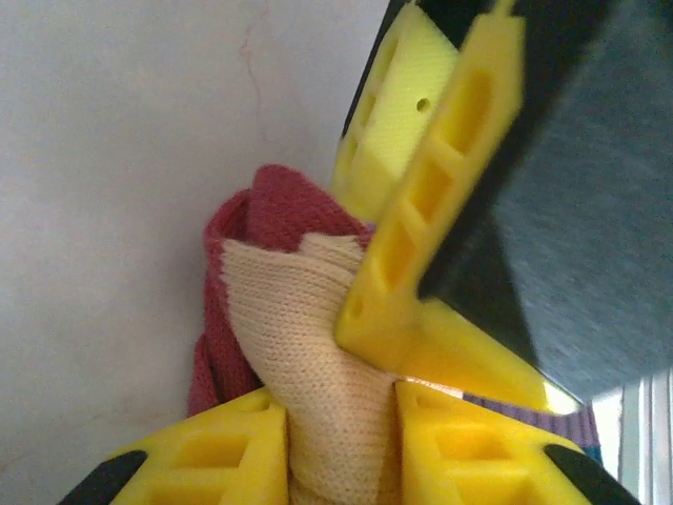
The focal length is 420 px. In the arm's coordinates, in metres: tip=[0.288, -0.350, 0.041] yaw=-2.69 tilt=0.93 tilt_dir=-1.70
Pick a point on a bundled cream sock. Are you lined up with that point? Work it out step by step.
Bundled cream sock: pixel (285, 305)
Going straight down, the gripper lands at: (343, 405)
Error right in the image: about -0.022 m
Error up in the image: about 0.019 m
Image right, in the arm's axes = (cos(yaw), sin(yaw)) = (cos(-2.69), sin(-2.69)) = (-0.900, -0.436)
Image up, in the arm's axes = (-sin(yaw), cos(yaw)) = (0.436, -0.900)
Move = error right * image right + error up * image up = -0.022 * (-0.900, -0.436) + 0.019 * (0.436, -0.900) = (0.028, -0.008) m
New position = tip + move = (0.288, -0.350) + (0.028, -0.008) = (0.316, -0.358) m
Distance to move = sqrt(0.028^2 + (-0.008)^2) = 0.029 m
Lined up (within 0.02 m)? 0.029 >= 0.02, so no
